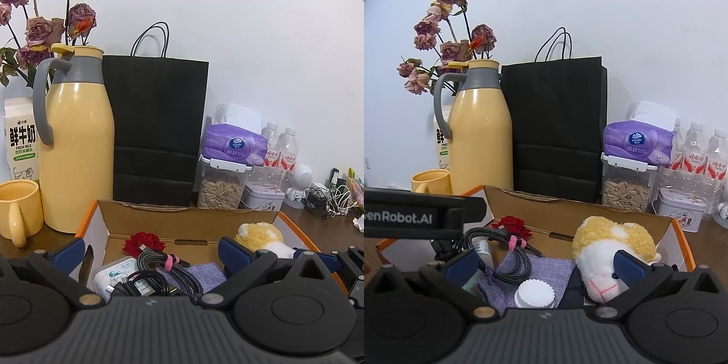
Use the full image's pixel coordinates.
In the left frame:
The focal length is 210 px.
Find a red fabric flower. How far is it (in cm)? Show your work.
Pixel: (143, 241)
Edges: (122, 249), (159, 239)
Size in pixels = √((159 − 122)² + (249 − 239)²) = 38 px
True size ≈ 5.6 cm
Distance = focal length × true size / size in pixels = 210 × 5.6 / 38 = 30.9 cm
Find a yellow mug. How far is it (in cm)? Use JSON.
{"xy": [16, 207], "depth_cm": 26.5}
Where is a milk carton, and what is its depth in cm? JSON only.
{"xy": [20, 140], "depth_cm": 36.1}
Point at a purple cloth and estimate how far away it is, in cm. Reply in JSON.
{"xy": [205, 273], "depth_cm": 27.1}
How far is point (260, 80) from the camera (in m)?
0.460
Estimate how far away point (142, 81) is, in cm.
38.7
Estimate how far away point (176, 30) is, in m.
0.421
